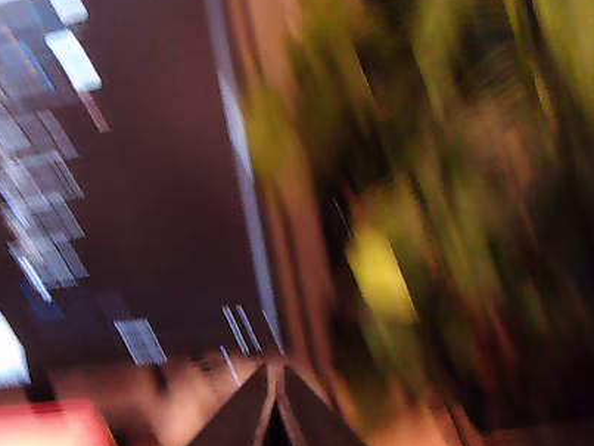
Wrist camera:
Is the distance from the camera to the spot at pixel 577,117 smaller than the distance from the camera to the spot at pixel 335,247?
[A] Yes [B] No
[A] Yes
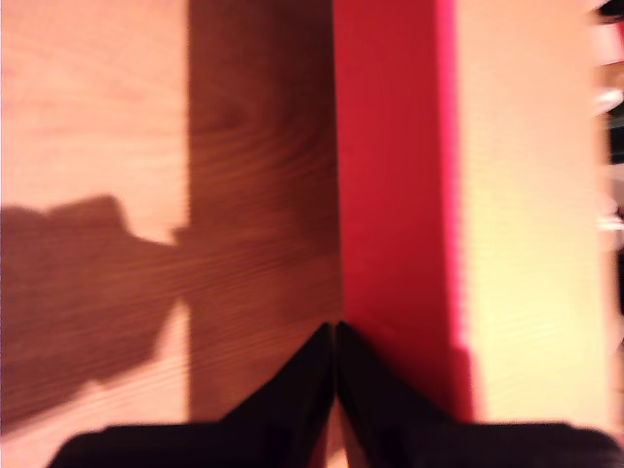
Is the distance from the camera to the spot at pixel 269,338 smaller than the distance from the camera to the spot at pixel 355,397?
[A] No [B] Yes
[A] No
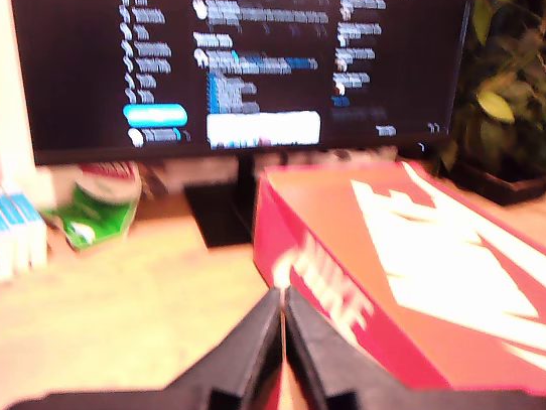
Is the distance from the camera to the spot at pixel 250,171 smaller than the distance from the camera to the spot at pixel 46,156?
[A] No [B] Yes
[A] No
